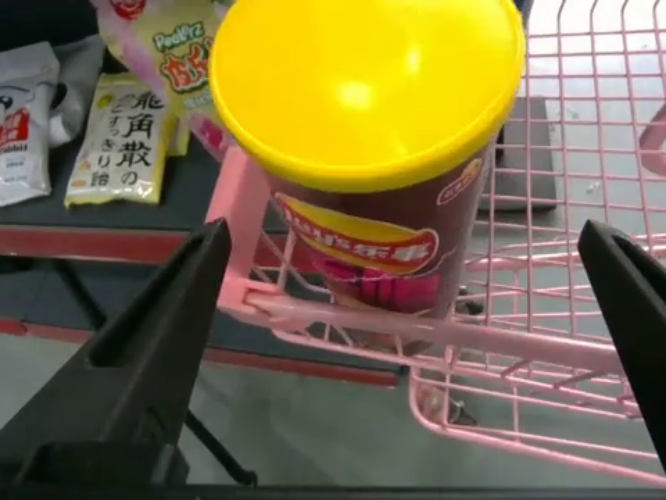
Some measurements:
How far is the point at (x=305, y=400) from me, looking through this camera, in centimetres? That's 87.3 centimeters.
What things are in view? A yellow-lidded canister, snack and candy packets, a pink wire basket, a dark shelf and black gripper fingers.
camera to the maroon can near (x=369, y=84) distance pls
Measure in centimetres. I'd estimate 8.8 centimeters.
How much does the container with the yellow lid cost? Can't tell from the photo.
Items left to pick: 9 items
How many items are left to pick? 9 items.
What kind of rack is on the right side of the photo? A pink wire rack or basket.
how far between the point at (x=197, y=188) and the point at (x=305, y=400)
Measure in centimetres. Close to 51.5 centimeters.
